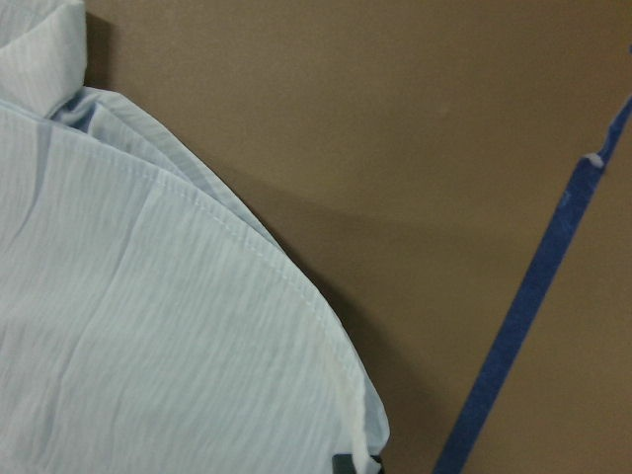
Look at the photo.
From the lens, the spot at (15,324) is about 22.7 cm away.
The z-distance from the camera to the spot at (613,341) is 16.8 cm.
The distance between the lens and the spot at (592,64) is 16.8 cm.
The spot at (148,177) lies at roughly 21.0 cm from the camera.
